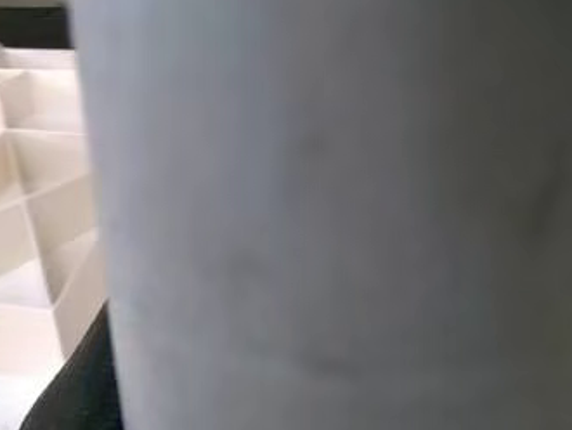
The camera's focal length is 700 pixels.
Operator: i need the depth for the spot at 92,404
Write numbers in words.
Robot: sixty-nine millimetres
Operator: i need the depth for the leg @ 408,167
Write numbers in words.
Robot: fifty-two millimetres
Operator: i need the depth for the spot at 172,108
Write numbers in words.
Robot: fifty-five millimetres
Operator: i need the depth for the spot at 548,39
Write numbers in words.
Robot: forty-seven millimetres
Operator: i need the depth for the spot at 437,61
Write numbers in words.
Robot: forty-eight millimetres
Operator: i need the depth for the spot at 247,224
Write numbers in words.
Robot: fifty-six millimetres
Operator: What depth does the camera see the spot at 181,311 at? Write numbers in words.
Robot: sixty-two millimetres
